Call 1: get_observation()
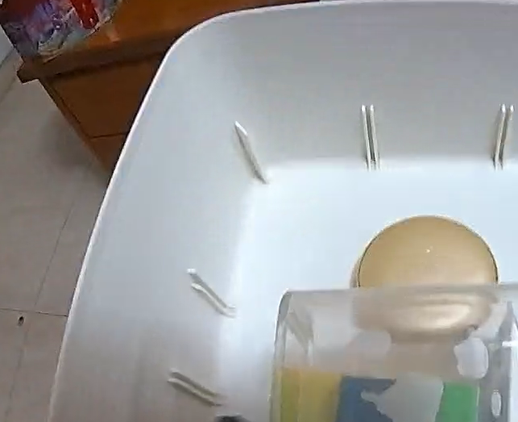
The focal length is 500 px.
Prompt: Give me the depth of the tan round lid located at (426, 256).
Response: 178 millimeters.

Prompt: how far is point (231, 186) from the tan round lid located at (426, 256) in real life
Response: 90 millimeters.

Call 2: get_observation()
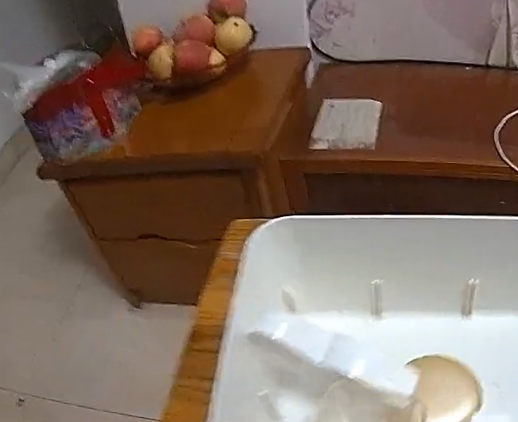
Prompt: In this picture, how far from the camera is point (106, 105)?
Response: 877 millimeters.

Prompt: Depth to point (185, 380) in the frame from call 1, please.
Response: 170 millimeters.

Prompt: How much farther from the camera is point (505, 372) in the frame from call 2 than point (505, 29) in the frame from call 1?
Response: 104 millimeters.

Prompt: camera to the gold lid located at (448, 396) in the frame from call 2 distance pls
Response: 246 millimeters.

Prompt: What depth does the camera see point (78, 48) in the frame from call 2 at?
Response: 881 millimeters.

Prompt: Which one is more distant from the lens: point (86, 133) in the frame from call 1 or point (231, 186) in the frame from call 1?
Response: Point (86, 133) in the frame from call 1.

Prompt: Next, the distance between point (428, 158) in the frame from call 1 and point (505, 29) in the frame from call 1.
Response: 75 millimeters.

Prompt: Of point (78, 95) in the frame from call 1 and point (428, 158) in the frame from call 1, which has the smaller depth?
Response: Point (428, 158) in the frame from call 1.

